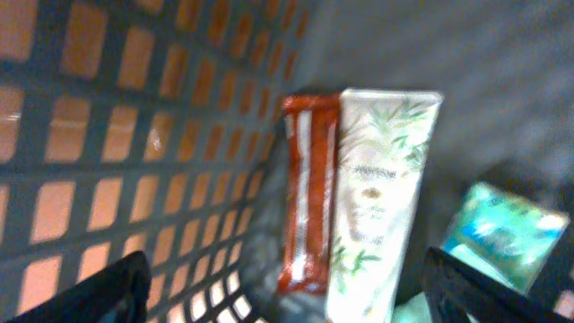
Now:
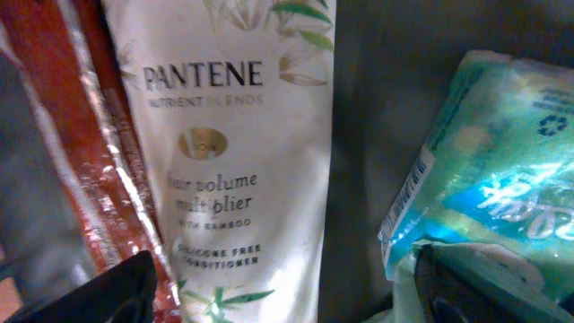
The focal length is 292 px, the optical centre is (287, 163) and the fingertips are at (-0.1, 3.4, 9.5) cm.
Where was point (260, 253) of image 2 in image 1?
[382, 239]
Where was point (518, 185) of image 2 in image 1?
[486, 227]
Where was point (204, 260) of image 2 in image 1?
[358, 238]
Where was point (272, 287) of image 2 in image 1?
[383, 256]
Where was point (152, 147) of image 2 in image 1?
[347, 192]
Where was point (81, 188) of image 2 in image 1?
[305, 205]
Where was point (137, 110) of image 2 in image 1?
[346, 179]
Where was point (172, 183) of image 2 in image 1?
[354, 205]
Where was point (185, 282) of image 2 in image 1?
[347, 247]
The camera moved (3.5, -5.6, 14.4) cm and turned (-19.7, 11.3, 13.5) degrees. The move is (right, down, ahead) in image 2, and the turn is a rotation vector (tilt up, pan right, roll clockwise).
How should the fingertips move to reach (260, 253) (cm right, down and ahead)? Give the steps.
Same point in image 1: (382, 239)
Lens distortion: small
With the camera's turn undone = (382, 239) rotated by (19.7, -11.3, -13.5) degrees = (323, 120)
Shift in y = 120 - 253 = -133 px
Pixels from centre = 120 - 163 = -43 px
Depth = (focal length · move down - pixels from centre · move ahead) / shift = (292 · (-5.6) - (-43) · 14.4) / (-133) = (-1635.2 - (-619.2)) / (-133) = -1016 / (-133) = 7.6 cm
Right of the camera = (x - centre x) · depth / focal length = (260 - 287) · 7.6 / 292 = -0.7 cm
Down from the camera = (y - centre y) · depth / focal length = (253 - 163) · 7.6 / 292 = 2.3 cm
Offset = (right, down, depth) - fingertips = (-0.7, 2.3, 7.6) - (-0.1, 3.4, 9.5) = (-0.6, -1.1, -1.9) cm
Between the fingers? maybe
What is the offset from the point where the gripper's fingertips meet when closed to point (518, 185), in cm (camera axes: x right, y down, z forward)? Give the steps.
Same point in image 1: (486, 227)
Lens distortion: small
With the camera's turn undone = (486, 227) rotated by (19.7, -11.3, -13.5) degrees = (409, 87)
Shift in x = 409 - 518 = -109 px
Pixels from centre = 409 - 287 = 122 px
Depth = (focal length · move right - pixels from centre · move ahead) / shift = (292 · 3.5 - 122 · 14.4) / (-109) = (1022 - 1756.8) / (-109) = -734.8 / (-109) = 6.7 cm
Right of the camera = (x - centre x) · depth / focal length = (518 - 287) · 6.7 / 292 = 5.3 cm
Down from the camera = (y - centre y) · depth / focal length = (185 - 163) · 6.7 / 292 = 0.5 cm
Offset = (right, down, depth) - fingertips = (5.3, 0.5, 6.7) - (-0.1, 3.4, 9.5) = (5.4, -2.9, -2.8) cm
Between the fingers? no
